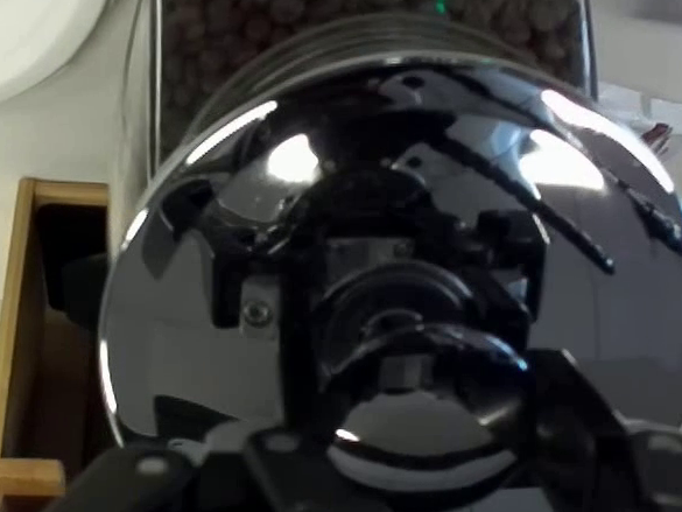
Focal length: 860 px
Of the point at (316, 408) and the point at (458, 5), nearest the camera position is the point at (316, 408).
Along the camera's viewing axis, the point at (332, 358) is 16.3 centimeters out.
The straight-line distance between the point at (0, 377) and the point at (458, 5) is 24.6 centimeters.
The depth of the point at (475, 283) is 17.7 centimeters.
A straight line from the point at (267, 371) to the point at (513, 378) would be 5.1 centimeters long.
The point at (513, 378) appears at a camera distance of 16.1 centimeters.
